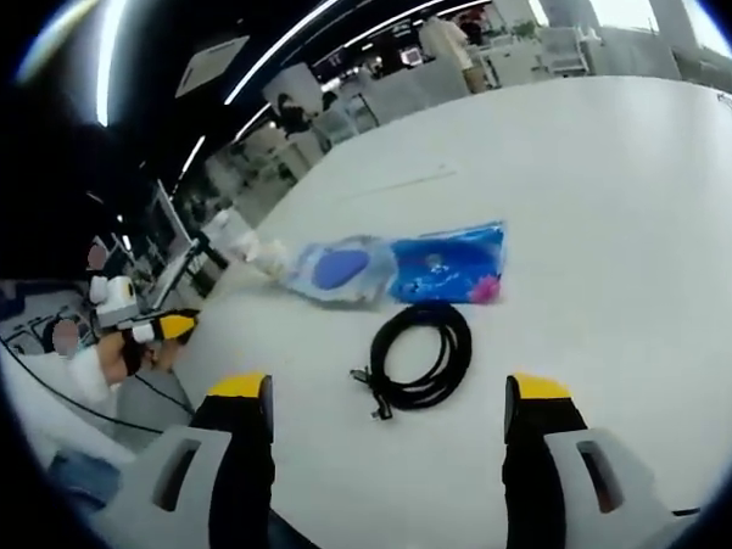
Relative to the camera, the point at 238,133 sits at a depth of 3.9 metres.
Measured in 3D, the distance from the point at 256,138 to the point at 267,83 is 1.1 metres.
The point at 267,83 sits 3.3 metres from the camera.
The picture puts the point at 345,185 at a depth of 0.7 metres.
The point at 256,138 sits 4.0 metres from the camera.
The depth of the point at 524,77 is 1.9 metres.
